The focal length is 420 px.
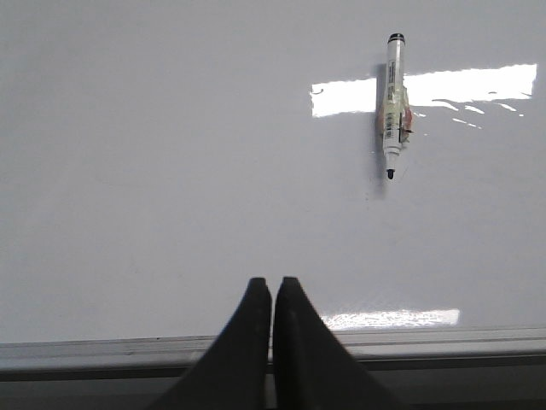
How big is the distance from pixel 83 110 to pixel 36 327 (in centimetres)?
18.8

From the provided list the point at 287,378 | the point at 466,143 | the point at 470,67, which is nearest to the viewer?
the point at 287,378

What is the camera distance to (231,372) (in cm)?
7.0

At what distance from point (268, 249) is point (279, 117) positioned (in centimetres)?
12.2

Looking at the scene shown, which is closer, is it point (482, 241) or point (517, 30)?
point (482, 241)

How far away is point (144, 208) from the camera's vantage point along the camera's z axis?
0.35m

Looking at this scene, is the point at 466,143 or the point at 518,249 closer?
the point at 518,249

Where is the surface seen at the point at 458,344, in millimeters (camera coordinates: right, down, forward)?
(135, 114, 310)

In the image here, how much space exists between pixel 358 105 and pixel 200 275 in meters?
0.20

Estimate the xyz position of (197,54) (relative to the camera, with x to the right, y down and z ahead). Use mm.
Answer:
(-73, -128, 407)

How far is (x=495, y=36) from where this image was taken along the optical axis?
407 millimetres

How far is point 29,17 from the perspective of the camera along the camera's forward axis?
42.5 cm

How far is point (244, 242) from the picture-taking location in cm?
34.1

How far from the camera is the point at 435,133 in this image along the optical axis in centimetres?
37.3

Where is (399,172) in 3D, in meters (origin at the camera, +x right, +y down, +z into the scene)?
(0.108, -0.013, 0.360)

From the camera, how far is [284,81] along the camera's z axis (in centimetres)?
39.4

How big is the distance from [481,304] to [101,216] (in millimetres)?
308

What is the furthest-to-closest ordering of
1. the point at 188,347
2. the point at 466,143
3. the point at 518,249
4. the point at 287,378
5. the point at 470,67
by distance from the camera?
the point at 470,67 → the point at 466,143 → the point at 518,249 → the point at 188,347 → the point at 287,378

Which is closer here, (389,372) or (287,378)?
(287,378)

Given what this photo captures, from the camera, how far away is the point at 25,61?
1.332 feet

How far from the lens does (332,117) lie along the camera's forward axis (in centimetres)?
38.0

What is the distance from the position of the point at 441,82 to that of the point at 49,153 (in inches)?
14.12

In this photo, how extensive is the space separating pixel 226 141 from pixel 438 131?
0.19 meters
